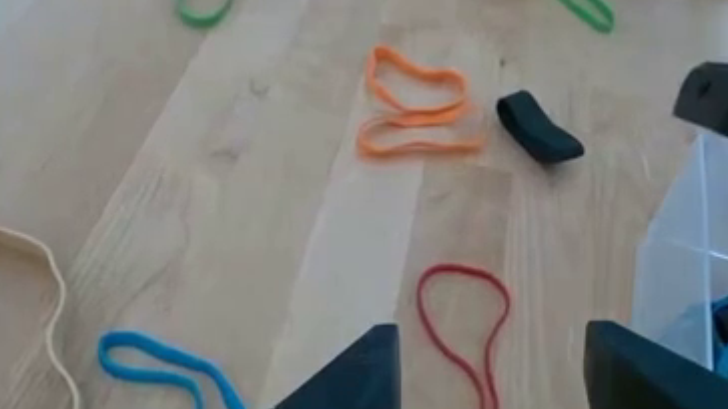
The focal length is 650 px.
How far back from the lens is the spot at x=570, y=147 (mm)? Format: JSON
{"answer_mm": 348}
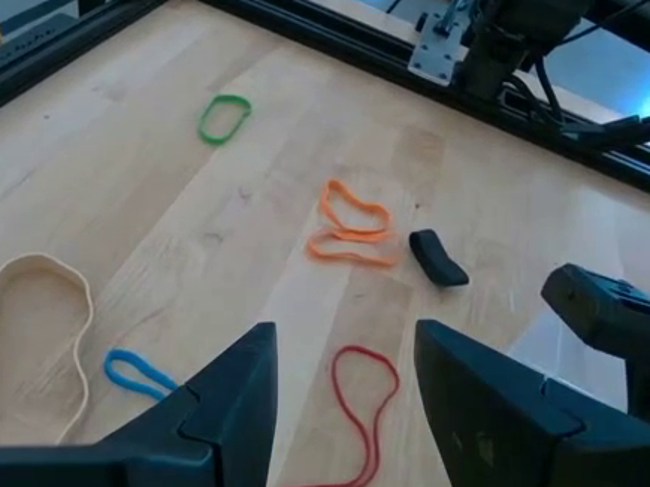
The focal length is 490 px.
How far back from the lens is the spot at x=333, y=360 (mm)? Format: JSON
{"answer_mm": 309}
